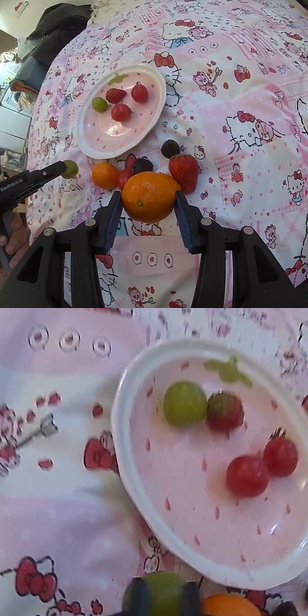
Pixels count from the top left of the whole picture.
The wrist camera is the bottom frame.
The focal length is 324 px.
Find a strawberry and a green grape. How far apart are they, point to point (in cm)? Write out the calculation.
Strawberry: at (225, 411), depth ~ 22.7 cm
Green grape: at (185, 403), depth ~ 21.4 cm
Difference across the image ~ 3.1 cm
Depth difference = 22.7 - 21.4 = 1.3 cm
Total distance = sqrt(difference across the image**2 + depth difference**2) = sqrt(3.1**2 + 1.3**2) = 3.4 cm
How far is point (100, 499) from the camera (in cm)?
17.7
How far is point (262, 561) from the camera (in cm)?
22.0
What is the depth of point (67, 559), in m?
0.159
